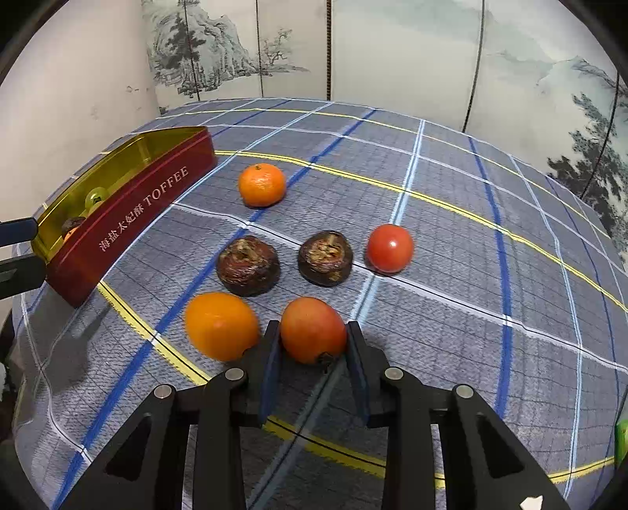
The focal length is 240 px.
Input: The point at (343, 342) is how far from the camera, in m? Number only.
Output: 0.104
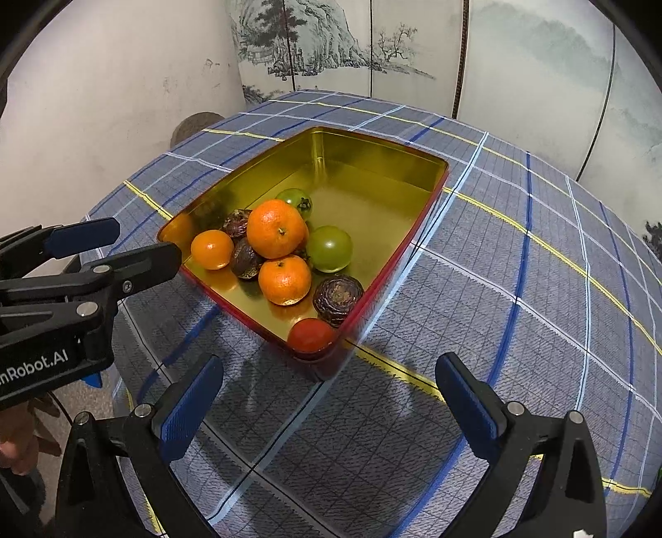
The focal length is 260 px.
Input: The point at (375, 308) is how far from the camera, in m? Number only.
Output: 0.186
